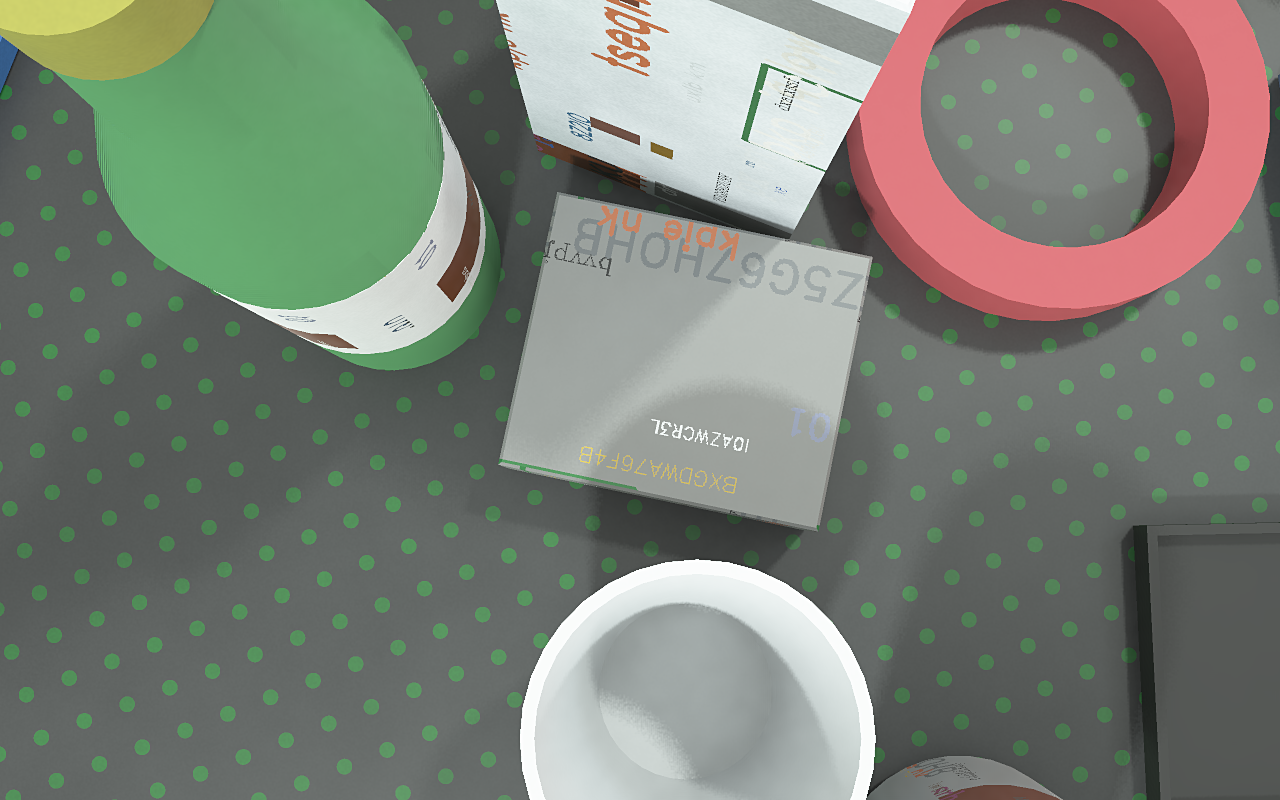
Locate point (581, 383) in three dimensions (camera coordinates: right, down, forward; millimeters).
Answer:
(-15, -4, 362)

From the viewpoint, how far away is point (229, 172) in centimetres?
22.2

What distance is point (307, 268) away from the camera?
0.826ft

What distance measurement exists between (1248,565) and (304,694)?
0.258 meters

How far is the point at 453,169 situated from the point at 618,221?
78 millimetres

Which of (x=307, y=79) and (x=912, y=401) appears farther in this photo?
(x=912, y=401)

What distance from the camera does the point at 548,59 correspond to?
30.7 centimetres

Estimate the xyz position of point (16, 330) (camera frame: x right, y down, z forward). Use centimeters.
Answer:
(-17.2, -1.9, 39.4)

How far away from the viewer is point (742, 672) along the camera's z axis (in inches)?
15.06

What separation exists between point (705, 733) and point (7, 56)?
267mm

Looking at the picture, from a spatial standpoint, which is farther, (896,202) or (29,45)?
(896,202)

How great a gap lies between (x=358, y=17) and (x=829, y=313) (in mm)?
158

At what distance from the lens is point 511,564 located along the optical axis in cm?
38.9

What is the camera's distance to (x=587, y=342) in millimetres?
363

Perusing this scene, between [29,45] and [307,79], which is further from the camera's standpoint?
[307,79]

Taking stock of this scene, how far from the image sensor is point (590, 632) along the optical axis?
1.076 ft

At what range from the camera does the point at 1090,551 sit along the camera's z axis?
0.389m
